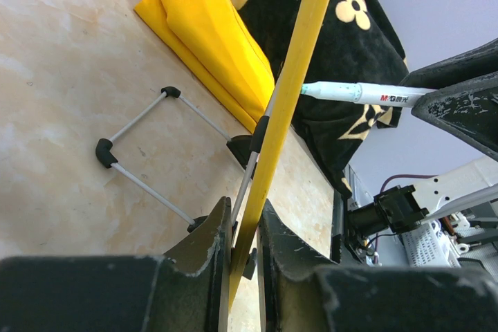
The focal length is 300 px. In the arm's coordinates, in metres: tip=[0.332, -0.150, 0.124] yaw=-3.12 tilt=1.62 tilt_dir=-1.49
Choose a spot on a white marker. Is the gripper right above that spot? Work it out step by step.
White marker: at (367, 93)
Going straight down, the gripper lands at: (125, 275)
Gap right in the picture ≈ 0.011 m
Gap up in the picture ≈ 0.034 m
Picture right, in the arm's axes = (cos(yaw), sin(yaw)) = (cos(-3.12), sin(-3.12)) = (-1.000, -0.022)
Picture up, in the arm's axes = (-sin(yaw), cos(yaw)) = (0.022, -1.000)
Move = gap right · picture right + gap up · picture up = 0.011 · (-1.000, -0.022) + 0.034 · (0.022, -1.000) = (-0.010, -0.034) m
Goal = tip + move = (0.332, -0.150) + (-0.010, -0.034) = (0.322, -0.184) m
Distance to move = √((-0.010)² + (-0.034)²) = 0.035 m
Lined up (within 0.02 m)? 0.035 ≥ 0.02, so no
